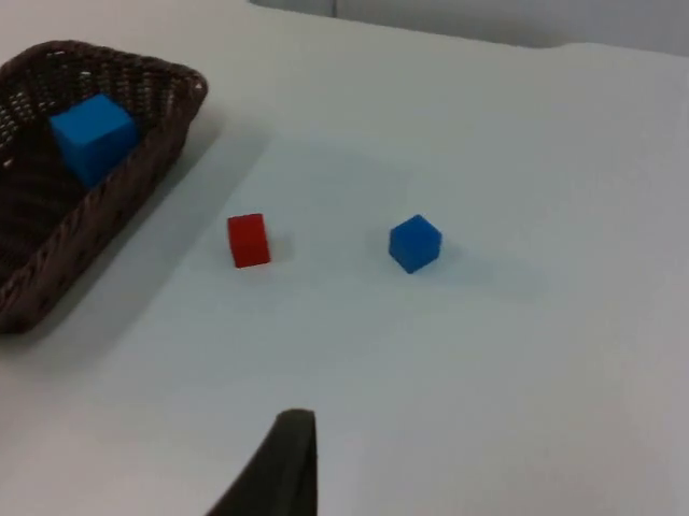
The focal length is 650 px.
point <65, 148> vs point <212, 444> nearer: point <212, 444>
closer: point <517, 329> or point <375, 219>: point <517, 329>
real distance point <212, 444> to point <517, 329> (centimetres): 22
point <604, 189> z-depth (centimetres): 56
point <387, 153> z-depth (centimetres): 60
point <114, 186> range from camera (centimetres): 49
